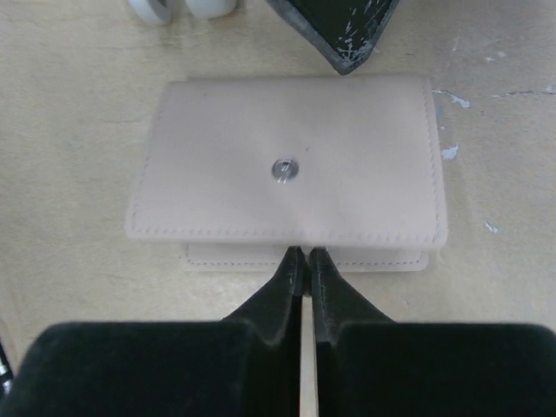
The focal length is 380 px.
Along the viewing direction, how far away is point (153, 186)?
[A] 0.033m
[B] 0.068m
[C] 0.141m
[C] 0.141m
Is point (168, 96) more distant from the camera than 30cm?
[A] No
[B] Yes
[A] No
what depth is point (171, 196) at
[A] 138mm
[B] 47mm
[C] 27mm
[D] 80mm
[A] 138mm
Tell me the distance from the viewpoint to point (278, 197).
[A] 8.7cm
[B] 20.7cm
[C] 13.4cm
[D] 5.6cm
[C] 13.4cm
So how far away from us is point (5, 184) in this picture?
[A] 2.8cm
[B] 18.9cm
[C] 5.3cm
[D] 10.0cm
[B] 18.9cm
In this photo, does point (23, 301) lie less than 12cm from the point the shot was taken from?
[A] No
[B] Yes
[A] No
